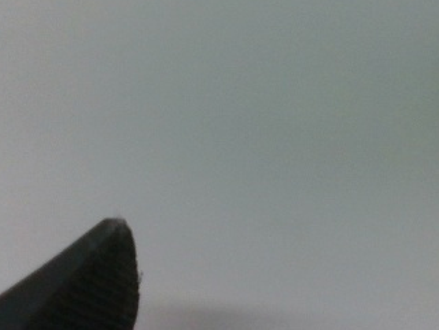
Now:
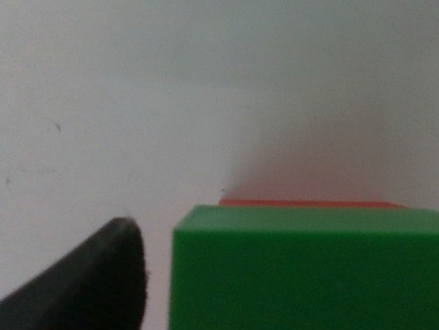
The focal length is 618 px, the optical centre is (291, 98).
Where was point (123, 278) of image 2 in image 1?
on the gripper
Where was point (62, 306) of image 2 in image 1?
on the gripper
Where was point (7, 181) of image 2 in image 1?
out of view
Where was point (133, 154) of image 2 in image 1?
out of view
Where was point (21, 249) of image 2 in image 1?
out of view
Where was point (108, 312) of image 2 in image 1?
on the gripper
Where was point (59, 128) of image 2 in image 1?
out of view
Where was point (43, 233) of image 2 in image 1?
out of view
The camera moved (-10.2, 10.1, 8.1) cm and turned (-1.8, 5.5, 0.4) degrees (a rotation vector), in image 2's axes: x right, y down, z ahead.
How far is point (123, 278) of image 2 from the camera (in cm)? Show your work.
In image 1: it moves with the camera, so can't triangulate
Depth by eye ≈ 10.6 cm
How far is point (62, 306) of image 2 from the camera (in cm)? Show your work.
In image 1: it moves with the camera, so can't triangulate
Depth by eye ≈ 8.3 cm
